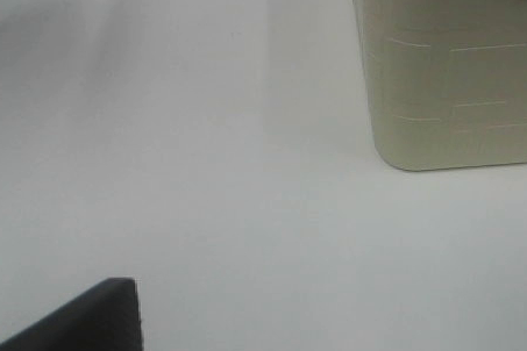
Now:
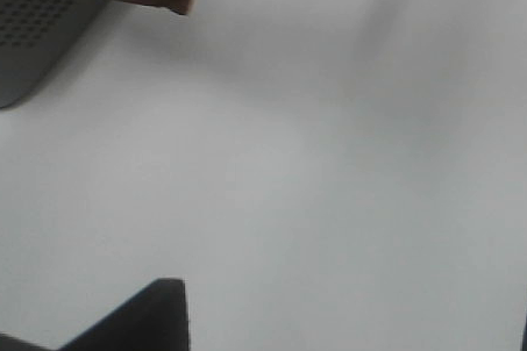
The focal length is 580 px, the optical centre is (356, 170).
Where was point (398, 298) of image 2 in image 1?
[151, 314]
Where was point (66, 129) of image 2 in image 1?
out of view
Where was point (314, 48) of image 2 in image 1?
[38, 99]
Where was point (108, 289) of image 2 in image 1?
out of view
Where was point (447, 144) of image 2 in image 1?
[186, 168]
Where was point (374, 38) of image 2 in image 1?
[102, 84]
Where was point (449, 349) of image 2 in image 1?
[207, 347]
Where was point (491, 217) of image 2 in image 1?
[234, 223]
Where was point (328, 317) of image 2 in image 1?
out of view
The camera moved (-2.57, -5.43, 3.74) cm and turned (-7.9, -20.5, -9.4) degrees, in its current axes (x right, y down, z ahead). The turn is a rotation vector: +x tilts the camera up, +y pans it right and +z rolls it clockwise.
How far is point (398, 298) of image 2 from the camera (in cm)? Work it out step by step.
Match in image 1: (151, 314)
Lens distortion: small
Corrected for the turn = (151, 314) rotated by (7.9, 20.5, 9.4) degrees = (355, 209)
Parallax in y = 209 - 298 = -89 px
Pixels from centre = 209 - 170 = 39 px
Depth = (focal length · move down - pixels from centre · move ahead) / parallax = (580 · (-5.43) - 39 · 3.74) / (-89) = (-3149.4 - 145.86) / (-89) = -3295.26 / (-89) = 37.0 cm
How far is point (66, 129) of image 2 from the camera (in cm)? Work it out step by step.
Match in image 1: out of view, so can't triangulate
Estimated depth ≈ 50.5 cm
